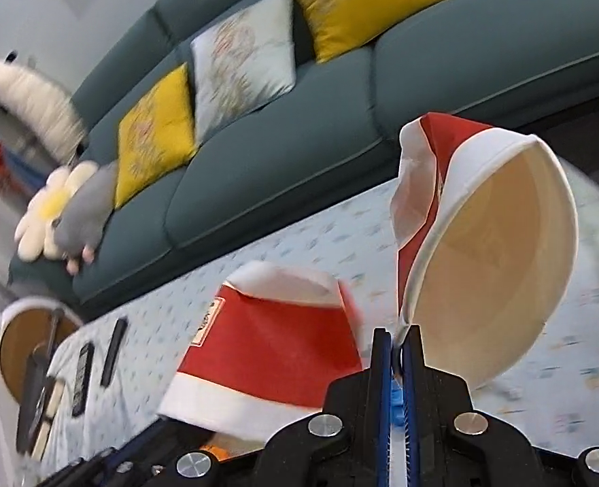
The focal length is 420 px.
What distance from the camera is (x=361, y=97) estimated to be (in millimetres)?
918

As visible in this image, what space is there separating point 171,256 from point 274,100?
55.0cm

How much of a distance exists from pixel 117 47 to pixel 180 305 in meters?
1.42

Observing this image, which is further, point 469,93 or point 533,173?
point 469,93

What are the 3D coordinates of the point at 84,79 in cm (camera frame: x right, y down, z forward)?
(-107.5, -75.4, 173.4)

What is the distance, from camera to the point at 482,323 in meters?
0.14

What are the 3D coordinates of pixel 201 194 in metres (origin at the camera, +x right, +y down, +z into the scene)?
(-0.278, -0.133, 1.161)

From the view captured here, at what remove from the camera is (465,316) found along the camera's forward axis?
138mm

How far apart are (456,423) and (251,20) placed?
1.36 metres

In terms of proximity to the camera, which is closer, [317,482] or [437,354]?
[317,482]

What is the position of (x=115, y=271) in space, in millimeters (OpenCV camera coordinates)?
(-651, 95, 1383)

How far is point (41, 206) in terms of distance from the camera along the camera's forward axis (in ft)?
5.39

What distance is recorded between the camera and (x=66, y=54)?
172.1 centimetres

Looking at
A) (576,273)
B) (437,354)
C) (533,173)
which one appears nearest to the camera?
(533,173)

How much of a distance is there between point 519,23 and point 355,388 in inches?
34.80

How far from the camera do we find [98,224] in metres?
1.49

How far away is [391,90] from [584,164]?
0.52 metres

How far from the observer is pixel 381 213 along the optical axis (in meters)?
0.52

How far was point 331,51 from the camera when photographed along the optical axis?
1.14m

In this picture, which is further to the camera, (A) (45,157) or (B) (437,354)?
(A) (45,157)

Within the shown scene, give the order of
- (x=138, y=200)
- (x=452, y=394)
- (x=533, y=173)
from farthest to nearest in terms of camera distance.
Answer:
(x=138, y=200)
(x=533, y=173)
(x=452, y=394)

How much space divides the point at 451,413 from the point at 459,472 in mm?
16

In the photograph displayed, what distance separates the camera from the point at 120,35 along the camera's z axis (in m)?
1.61
